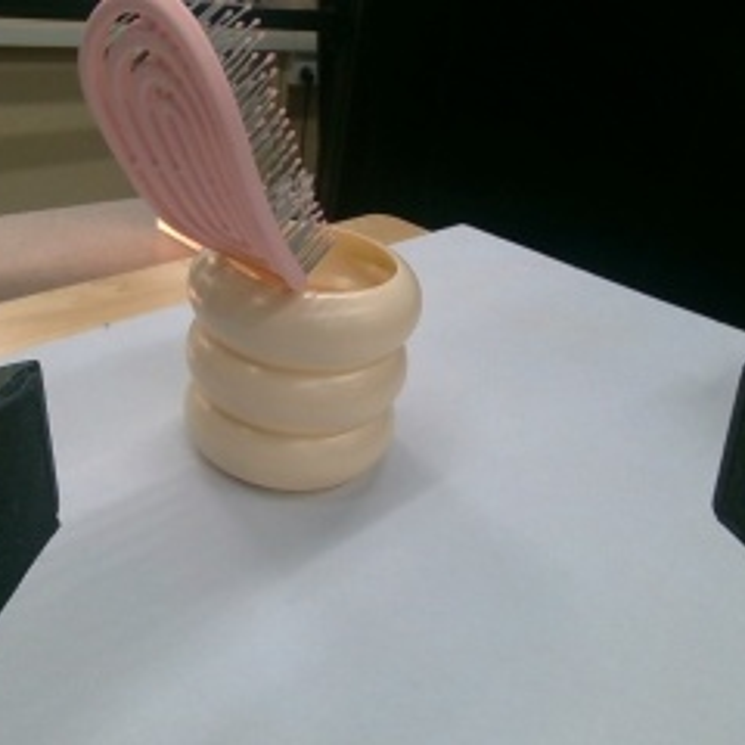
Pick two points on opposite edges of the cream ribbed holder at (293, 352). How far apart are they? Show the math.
Actual size ≈ 9.7 cm
Edges: (187, 358), (405, 358)
Apparent size = 405 − 187 = 218 px
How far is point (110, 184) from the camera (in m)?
1.66
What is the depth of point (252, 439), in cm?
29.5
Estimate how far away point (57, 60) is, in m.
1.44
